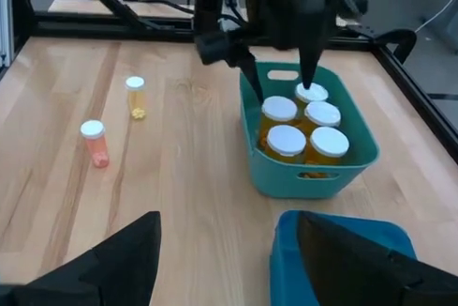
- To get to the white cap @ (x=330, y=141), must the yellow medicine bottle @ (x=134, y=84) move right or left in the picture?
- right
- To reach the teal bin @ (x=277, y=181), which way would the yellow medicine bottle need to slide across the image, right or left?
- right
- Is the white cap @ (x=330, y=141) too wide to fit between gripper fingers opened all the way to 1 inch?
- yes
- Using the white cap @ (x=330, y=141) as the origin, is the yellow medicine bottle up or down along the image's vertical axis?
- up
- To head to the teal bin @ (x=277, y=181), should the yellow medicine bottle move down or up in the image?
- down
